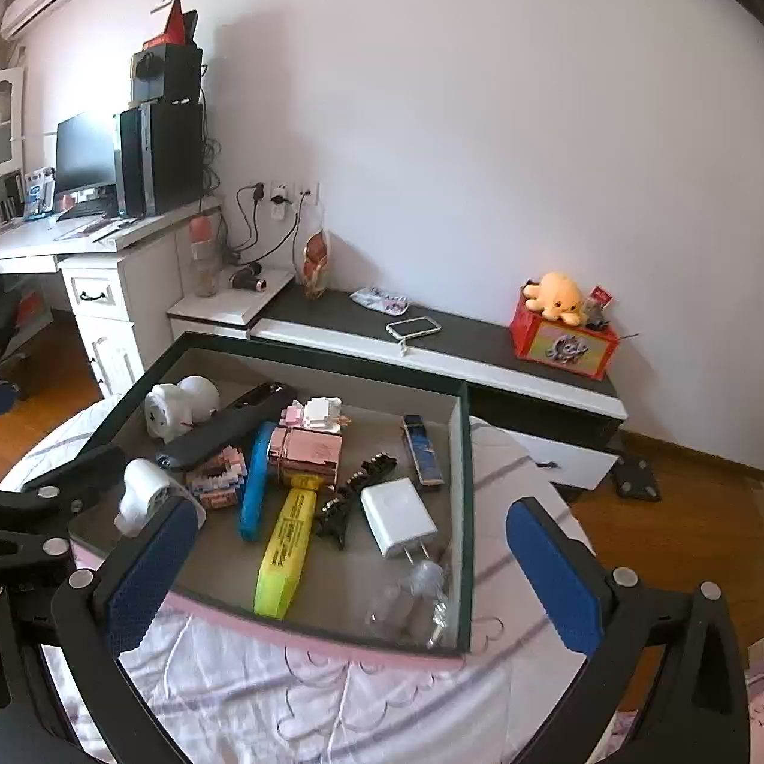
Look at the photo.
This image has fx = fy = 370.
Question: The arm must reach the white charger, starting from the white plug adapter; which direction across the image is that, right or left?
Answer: right

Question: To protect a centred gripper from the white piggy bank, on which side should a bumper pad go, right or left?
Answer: left

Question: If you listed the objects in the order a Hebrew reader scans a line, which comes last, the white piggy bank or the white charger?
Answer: the white piggy bank

